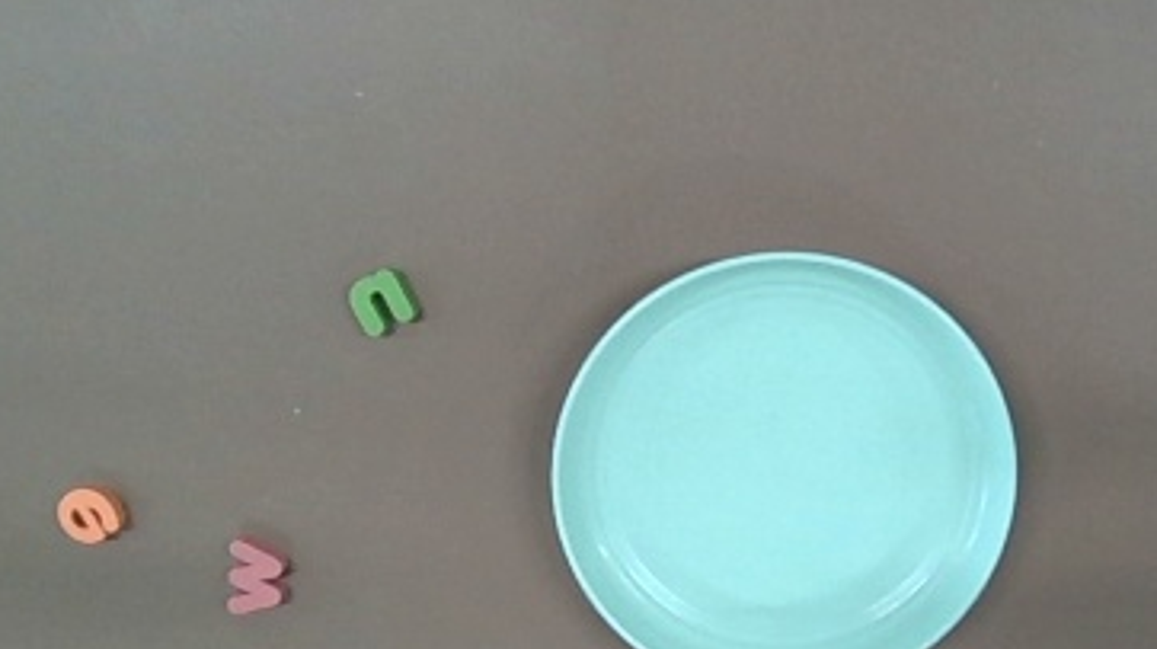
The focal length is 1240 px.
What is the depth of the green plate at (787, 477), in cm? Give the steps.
Actual span ≈ 20.0 cm
Edges: (551, 476), (1017, 476)
Apparent span = 1017 − 551 = 466 px
Distance = focal length × actual span ÷ apparent span = 1240 × 20.0 ÷ 466 = 53.2 cm
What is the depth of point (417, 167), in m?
0.519
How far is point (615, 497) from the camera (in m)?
0.548
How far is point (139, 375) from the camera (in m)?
0.543
